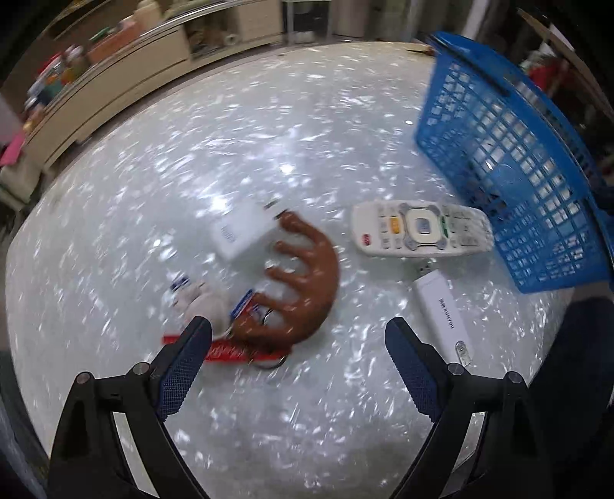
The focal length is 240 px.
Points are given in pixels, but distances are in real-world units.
So how far is pixel (405, 275) from pixel (187, 135)? Answer: Approximately 0.294 meters.
How much distance separates the camera from pixel (313, 391)? Answer: Approximately 0.162 meters.
Distance between pixel (460, 175) and pixel (313, 391) please Answer: Approximately 0.250 meters.
